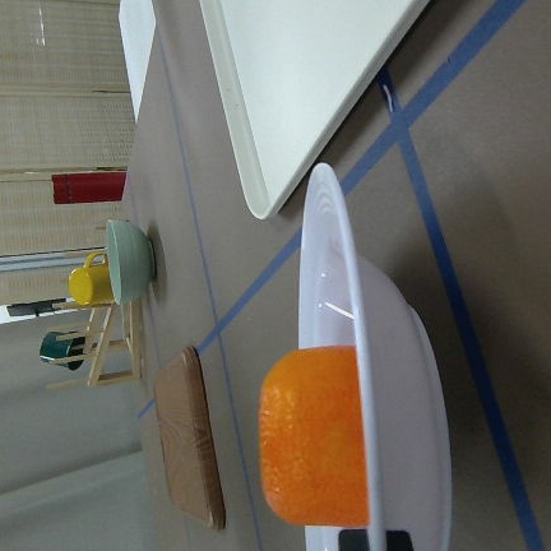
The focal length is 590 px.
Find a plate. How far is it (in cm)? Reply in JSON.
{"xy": [396, 424], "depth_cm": 15.9}
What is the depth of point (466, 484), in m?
0.261
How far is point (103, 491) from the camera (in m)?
1.644
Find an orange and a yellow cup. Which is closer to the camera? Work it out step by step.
Orange: pixel (311, 430), depth ≈ 19.2 cm
Yellow cup: pixel (89, 283), depth ≈ 100.6 cm
Comparison: 19.2 < 100.6
Closer to the camera: orange
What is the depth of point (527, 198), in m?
0.213
